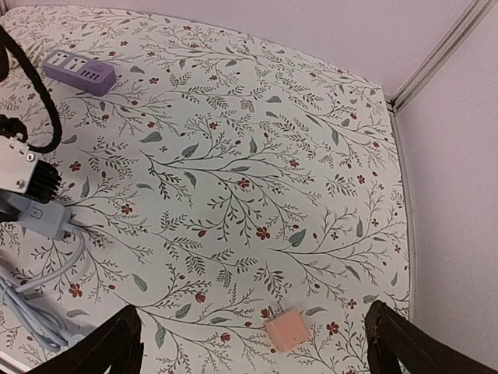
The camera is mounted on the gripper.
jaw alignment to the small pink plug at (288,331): Right 4.3 cm and down 17.7 cm
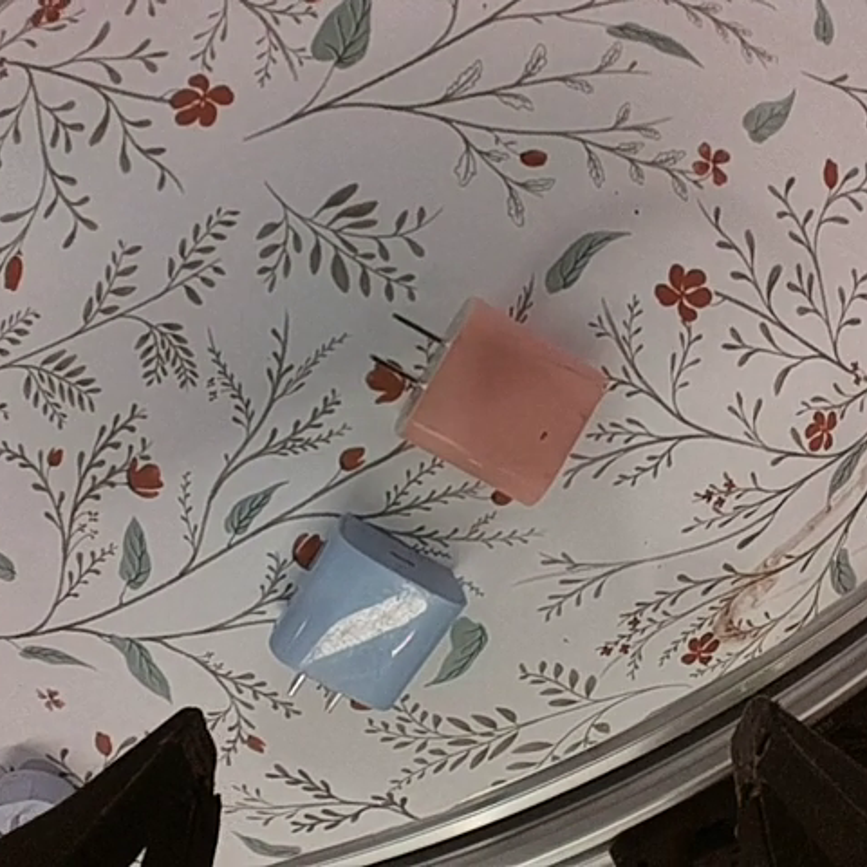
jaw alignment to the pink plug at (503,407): Right 0.8 cm and up 2.7 cm
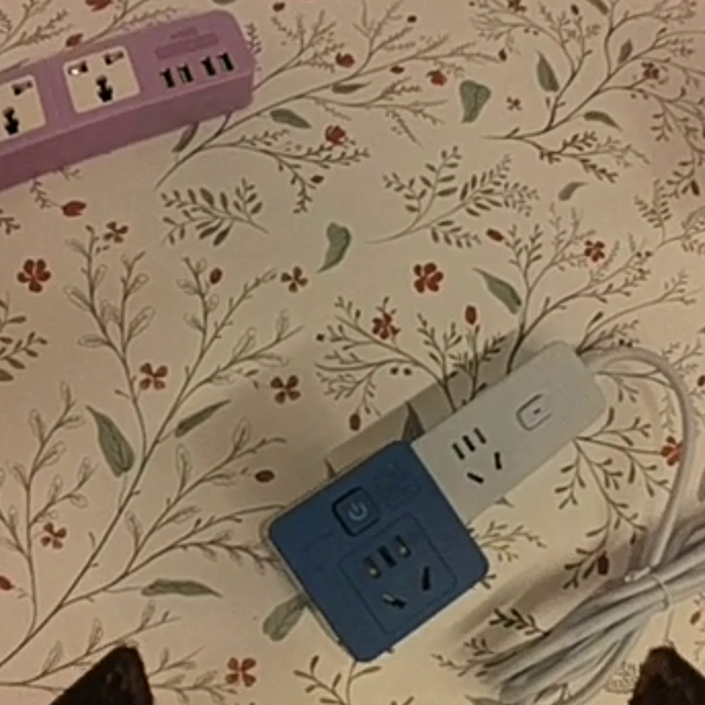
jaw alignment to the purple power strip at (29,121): Left 17.6 cm and up 5.5 cm
